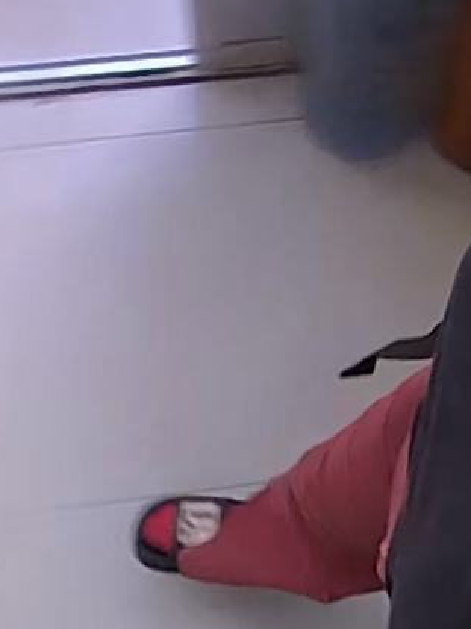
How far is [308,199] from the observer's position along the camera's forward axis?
4.819 ft

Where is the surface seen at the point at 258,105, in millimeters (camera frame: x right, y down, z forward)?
(39, -354, 1492)

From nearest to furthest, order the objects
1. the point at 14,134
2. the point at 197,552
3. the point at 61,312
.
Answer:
the point at 197,552, the point at 14,134, the point at 61,312

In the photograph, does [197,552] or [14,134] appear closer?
[197,552]

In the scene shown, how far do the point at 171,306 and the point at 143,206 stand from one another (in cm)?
20.1

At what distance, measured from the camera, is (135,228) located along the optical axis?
5.151 ft

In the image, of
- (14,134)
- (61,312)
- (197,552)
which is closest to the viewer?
(197,552)

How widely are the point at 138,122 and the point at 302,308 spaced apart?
0.428 m

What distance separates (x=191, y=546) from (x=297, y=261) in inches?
22.34

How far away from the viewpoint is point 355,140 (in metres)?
1.353

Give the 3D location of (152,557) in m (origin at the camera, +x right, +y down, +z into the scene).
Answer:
(-0.113, 0.328, 1.206)

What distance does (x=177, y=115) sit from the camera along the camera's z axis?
148.1cm

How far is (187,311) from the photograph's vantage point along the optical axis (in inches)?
64.15

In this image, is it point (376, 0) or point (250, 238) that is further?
point (250, 238)

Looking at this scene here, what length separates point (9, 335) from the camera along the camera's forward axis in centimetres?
163.4

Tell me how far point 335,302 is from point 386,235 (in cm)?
15.8

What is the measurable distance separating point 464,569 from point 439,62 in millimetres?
986

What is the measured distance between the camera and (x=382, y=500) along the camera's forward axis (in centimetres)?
76.1

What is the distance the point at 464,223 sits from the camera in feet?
4.554

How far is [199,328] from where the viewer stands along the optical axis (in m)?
1.638

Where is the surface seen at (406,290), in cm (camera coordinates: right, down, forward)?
(29.0, -4.1, 149.1)

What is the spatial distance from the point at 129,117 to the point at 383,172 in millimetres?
438

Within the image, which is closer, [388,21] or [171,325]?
[388,21]
